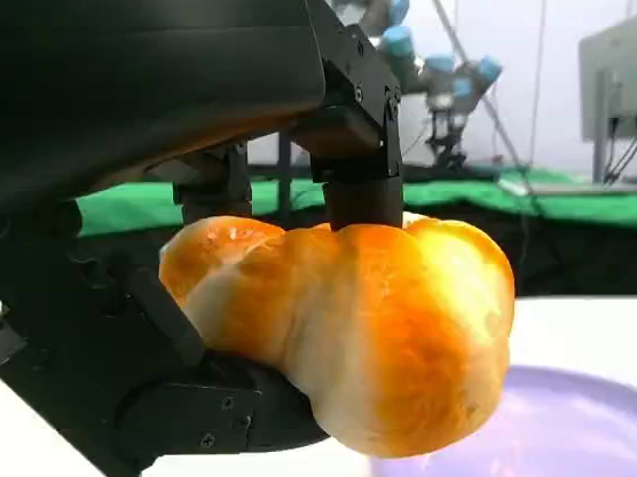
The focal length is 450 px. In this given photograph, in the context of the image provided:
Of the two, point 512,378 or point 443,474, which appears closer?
point 443,474

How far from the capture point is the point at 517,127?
1.988 metres

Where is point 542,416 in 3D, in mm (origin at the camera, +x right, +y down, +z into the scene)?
(134, 108, 267)

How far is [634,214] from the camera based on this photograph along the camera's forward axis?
0.765 meters

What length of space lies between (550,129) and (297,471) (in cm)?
212.5

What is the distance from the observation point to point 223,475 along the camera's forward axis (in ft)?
0.811

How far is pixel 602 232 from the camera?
2.601 ft

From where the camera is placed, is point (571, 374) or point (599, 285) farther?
point (599, 285)

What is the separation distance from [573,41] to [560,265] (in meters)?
1.570

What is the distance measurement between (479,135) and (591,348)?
1.721m

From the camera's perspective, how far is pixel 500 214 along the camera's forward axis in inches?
30.87

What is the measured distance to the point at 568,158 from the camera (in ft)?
6.556

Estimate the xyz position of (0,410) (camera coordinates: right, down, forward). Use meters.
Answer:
(-0.215, 0.117, 0.311)

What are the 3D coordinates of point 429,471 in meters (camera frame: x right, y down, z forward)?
(0.056, 0.120, 0.230)

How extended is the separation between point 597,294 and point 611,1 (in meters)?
1.677

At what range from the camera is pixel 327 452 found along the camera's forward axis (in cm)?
26.4

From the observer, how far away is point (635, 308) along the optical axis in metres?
0.489

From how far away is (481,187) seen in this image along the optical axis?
0.913 metres

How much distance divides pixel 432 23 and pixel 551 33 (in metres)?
0.536

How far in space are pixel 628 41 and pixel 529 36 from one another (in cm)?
73.9

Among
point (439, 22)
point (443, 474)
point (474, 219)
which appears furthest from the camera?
point (439, 22)

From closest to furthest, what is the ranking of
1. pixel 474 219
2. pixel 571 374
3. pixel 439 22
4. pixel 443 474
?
pixel 443 474
pixel 571 374
pixel 474 219
pixel 439 22

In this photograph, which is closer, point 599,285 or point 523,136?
point 599,285
